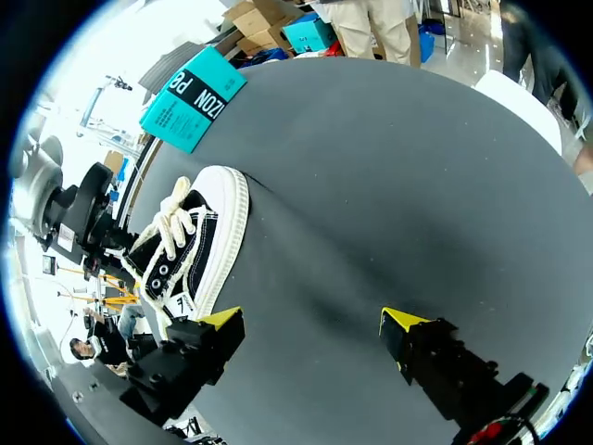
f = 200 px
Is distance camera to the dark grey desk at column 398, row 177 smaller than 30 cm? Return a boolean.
True
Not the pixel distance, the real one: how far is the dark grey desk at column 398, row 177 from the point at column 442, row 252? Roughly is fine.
8 cm.
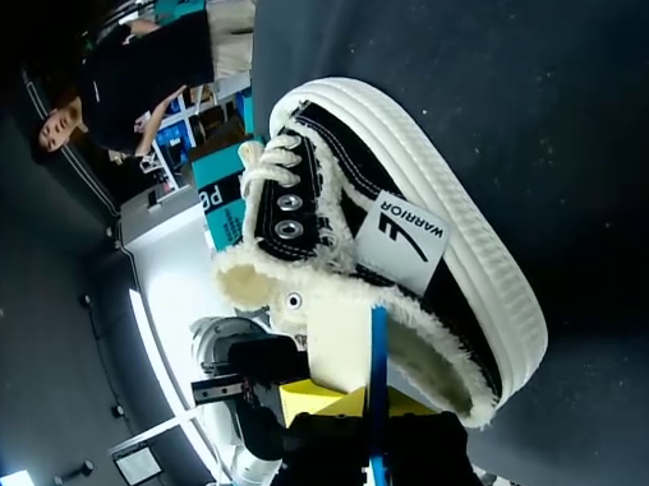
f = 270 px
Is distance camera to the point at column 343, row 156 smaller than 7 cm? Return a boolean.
False
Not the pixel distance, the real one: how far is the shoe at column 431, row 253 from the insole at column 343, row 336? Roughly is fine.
5 cm.
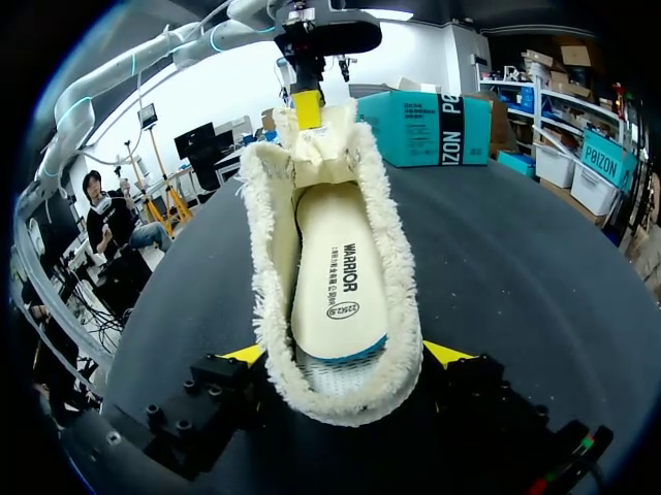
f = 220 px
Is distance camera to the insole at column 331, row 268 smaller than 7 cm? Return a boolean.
False
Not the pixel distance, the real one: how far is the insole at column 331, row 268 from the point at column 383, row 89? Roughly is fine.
279 cm.
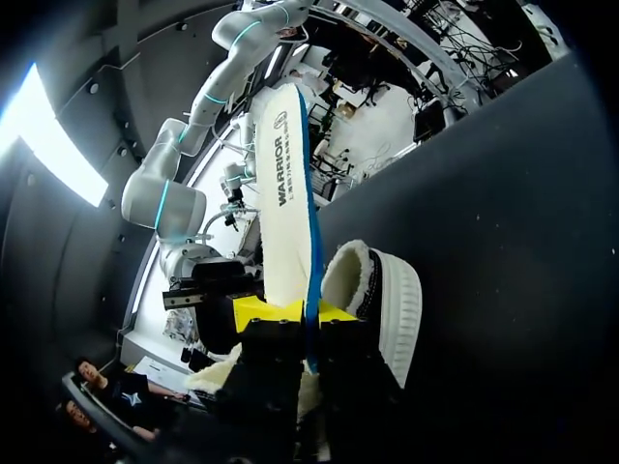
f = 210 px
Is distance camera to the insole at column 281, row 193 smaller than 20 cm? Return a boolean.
True
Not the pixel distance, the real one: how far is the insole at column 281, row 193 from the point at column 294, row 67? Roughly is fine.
677 cm.
